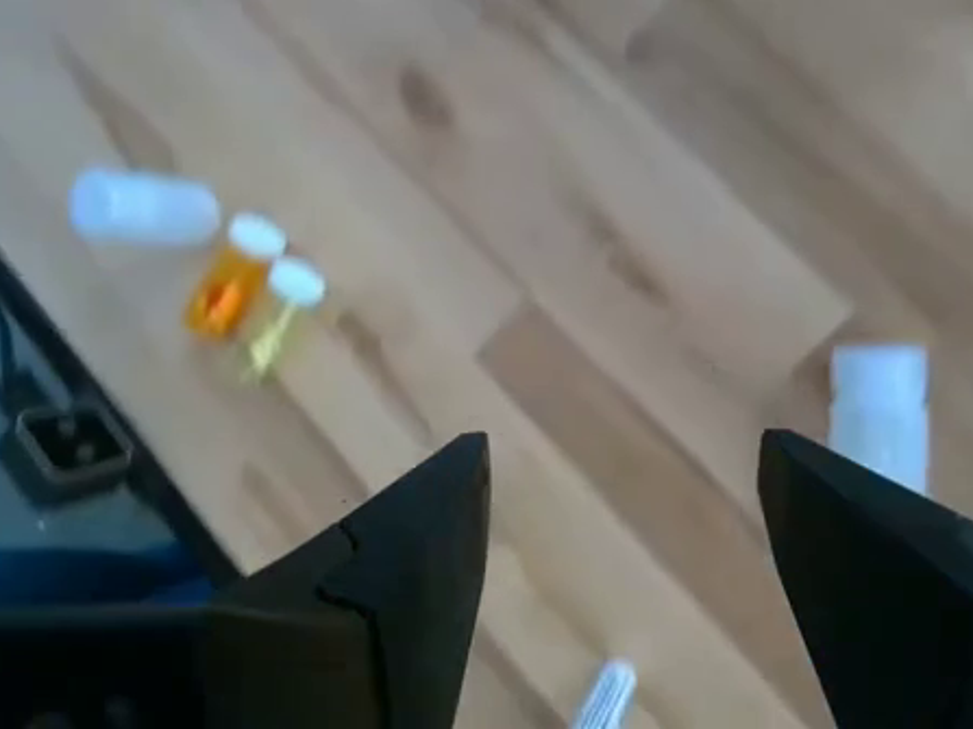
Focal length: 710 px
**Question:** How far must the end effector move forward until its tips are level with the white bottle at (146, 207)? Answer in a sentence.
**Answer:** Only counting the approach direction, the white bottle at (146, 207) is forward of the fingertip plane by 230 mm.

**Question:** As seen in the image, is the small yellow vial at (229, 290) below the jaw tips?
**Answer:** No.

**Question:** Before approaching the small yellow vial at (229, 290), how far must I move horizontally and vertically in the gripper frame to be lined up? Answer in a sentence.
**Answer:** It's 185 mm to the left and 47 mm down in the gripper's frame.

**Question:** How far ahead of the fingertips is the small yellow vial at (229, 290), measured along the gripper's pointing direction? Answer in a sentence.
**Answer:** Measured along the approach axis, the fingertips are short of the small yellow vial at (229, 290) by 247 mm.

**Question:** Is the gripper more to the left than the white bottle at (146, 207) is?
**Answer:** No.

